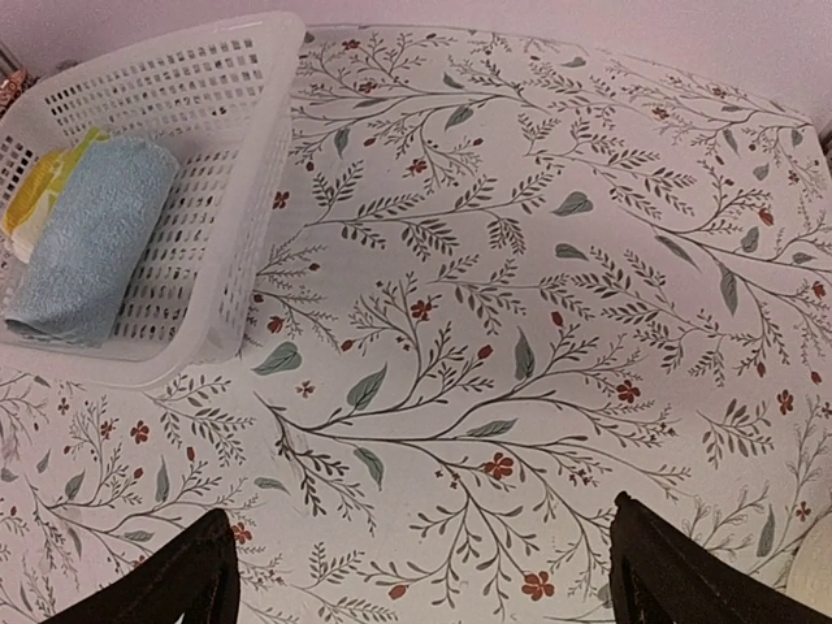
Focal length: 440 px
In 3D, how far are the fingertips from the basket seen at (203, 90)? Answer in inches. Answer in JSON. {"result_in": 14.0}
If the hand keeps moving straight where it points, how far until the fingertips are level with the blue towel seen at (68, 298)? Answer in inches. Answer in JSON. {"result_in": 6.1}
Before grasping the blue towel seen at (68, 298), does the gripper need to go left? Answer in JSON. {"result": true}
